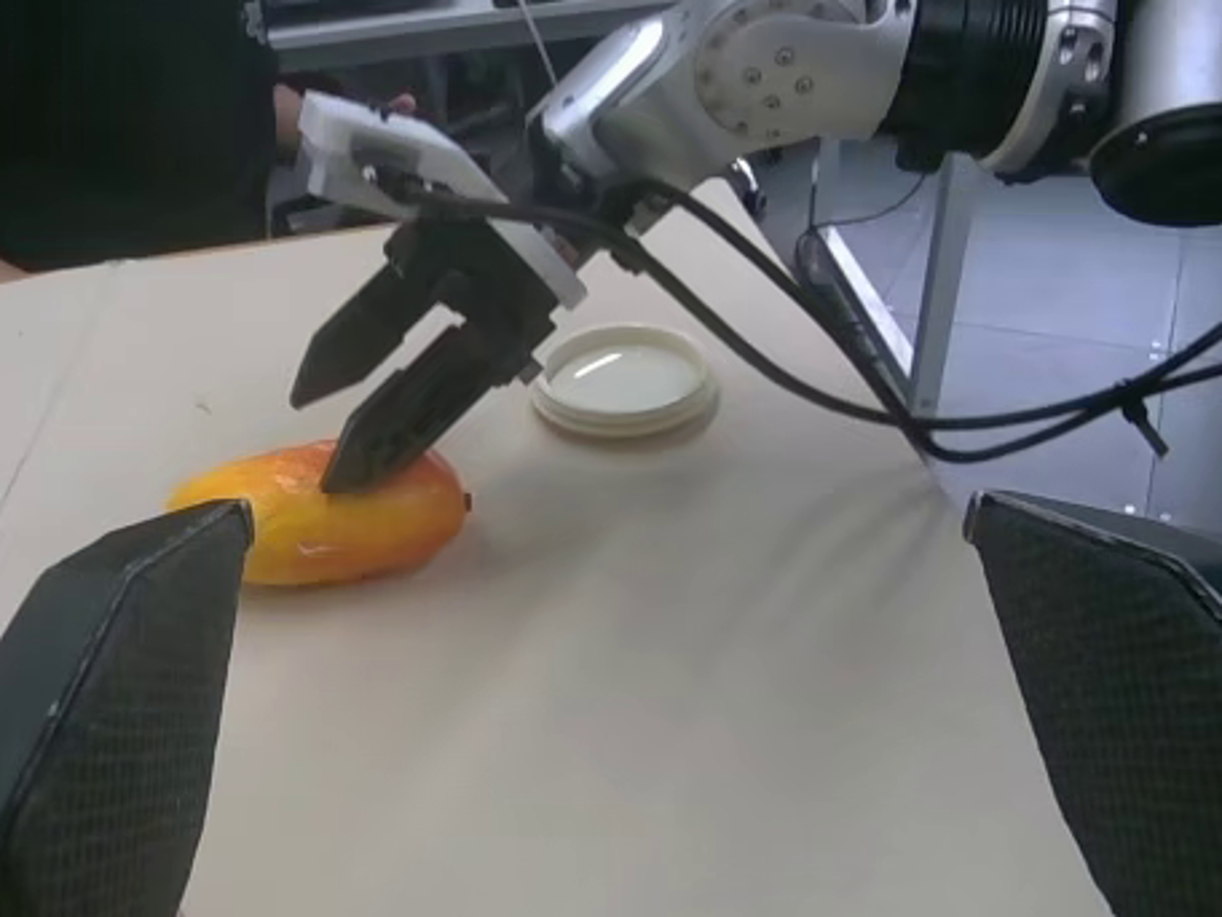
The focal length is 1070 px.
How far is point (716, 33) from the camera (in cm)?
33.7
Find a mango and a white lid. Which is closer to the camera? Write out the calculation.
Mango: pixel (314, 537), depth ≈ 38.2 cm
White lid: pixel (617, 382), depth ≈ 50.3 cm
Comparison: 38.2 < 50.3
Answer: mango
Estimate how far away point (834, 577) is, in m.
0.387
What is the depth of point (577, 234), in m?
0.374
